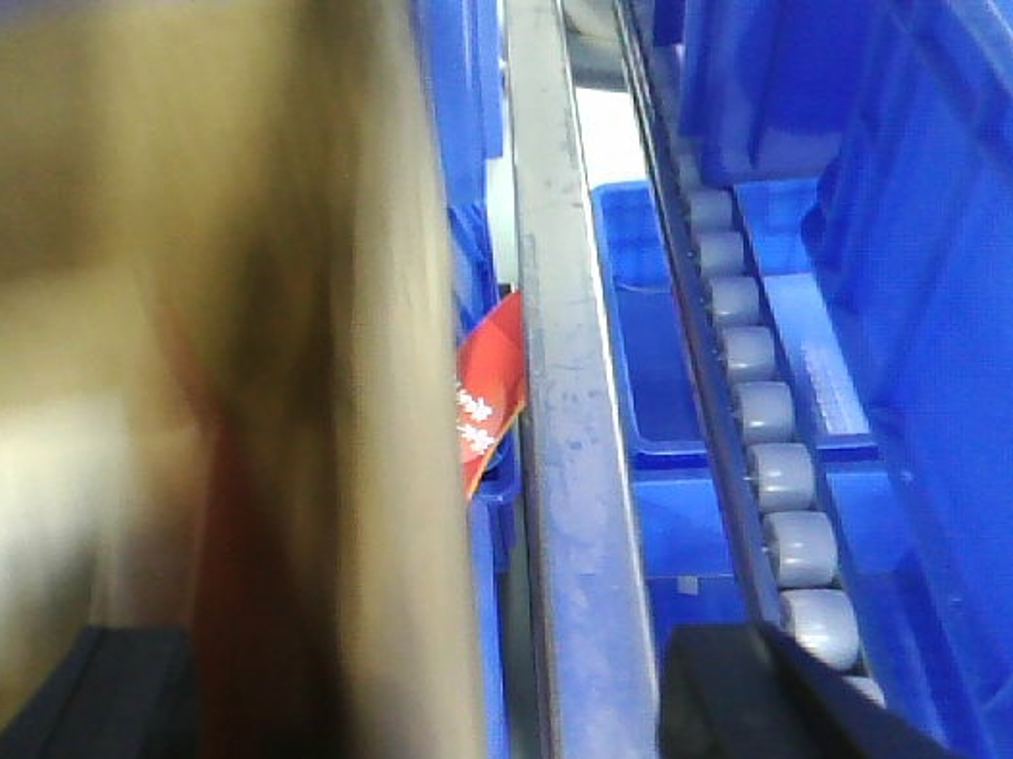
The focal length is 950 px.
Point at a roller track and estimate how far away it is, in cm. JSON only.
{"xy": [773, 426], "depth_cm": 40.3}
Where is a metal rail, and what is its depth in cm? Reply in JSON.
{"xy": [571, 484], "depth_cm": 35.8}
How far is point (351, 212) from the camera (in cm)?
19.5
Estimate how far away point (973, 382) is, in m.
0.343
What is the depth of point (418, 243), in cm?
16.9
